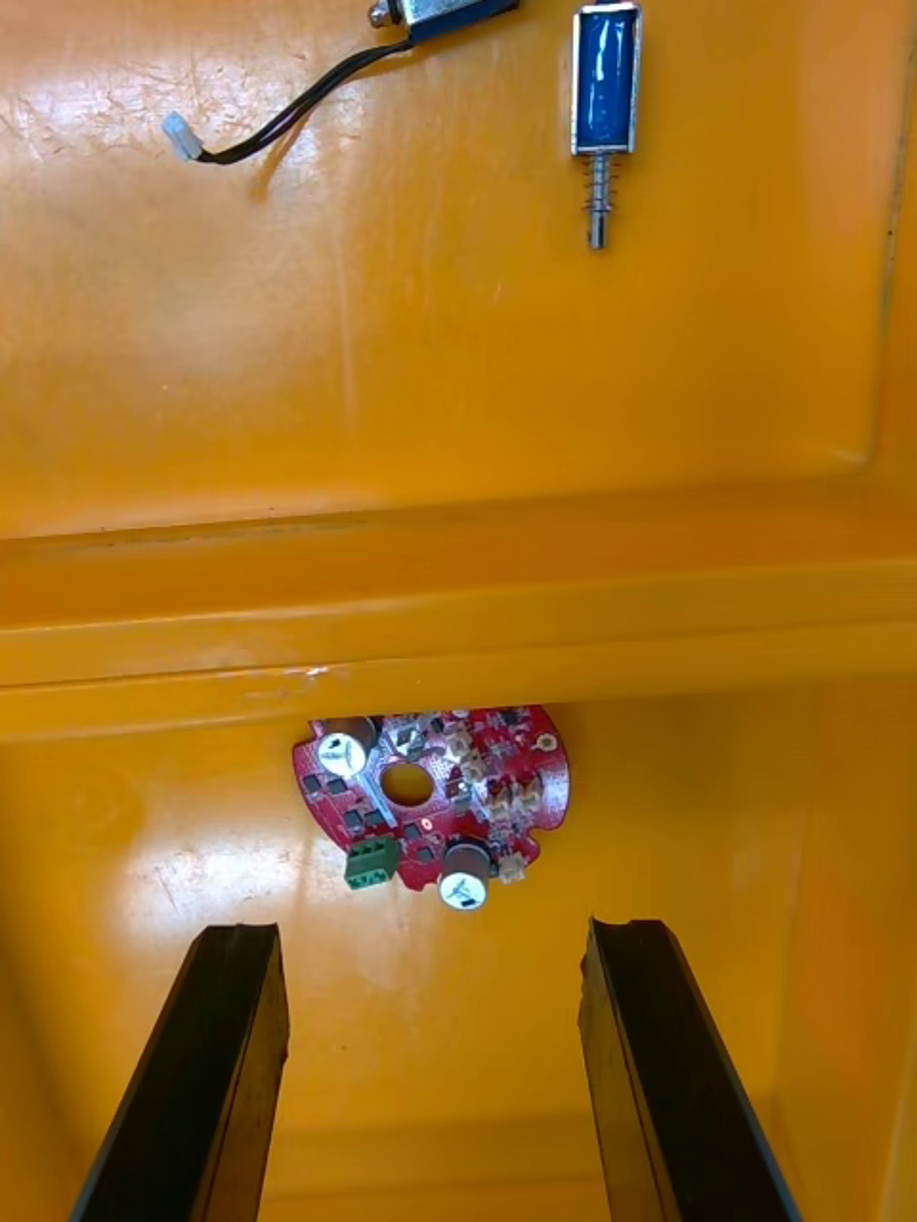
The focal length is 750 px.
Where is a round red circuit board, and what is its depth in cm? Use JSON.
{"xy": [495, 783], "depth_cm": 24.0}
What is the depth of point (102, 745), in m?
0.254
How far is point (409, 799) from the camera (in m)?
0.256
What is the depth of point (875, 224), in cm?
20.2
